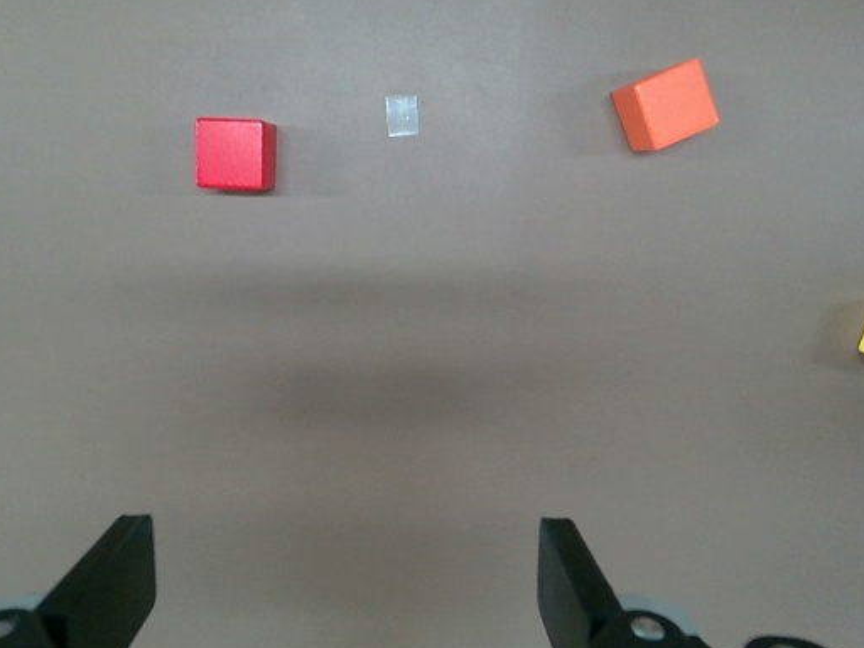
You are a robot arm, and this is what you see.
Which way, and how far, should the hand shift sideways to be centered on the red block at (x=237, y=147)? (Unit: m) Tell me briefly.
Close to 0.099 m to the left.

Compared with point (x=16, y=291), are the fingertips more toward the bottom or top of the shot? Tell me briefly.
The fingertips are closer to the bottom edge than point (x=16, y=291).

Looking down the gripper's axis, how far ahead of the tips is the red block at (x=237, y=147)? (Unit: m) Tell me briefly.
It's 0.312 m.

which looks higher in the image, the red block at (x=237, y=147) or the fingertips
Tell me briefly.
The red block at (x=237, y=147) is higher in the image.

